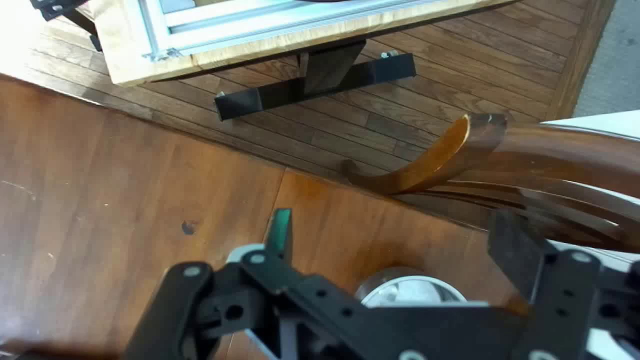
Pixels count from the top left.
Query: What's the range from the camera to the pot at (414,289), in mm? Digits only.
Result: 502
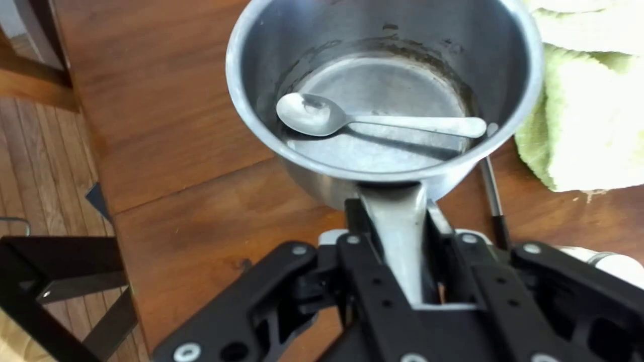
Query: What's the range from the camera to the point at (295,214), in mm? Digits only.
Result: 381
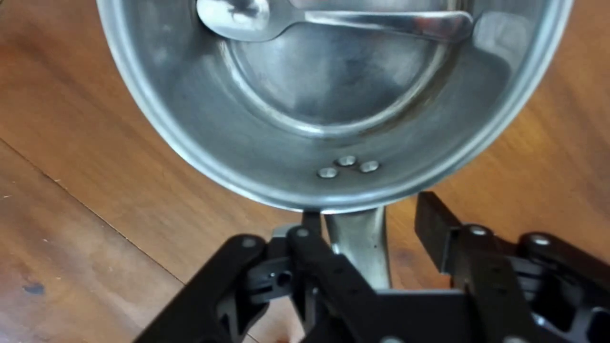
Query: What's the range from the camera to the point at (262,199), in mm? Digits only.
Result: 152
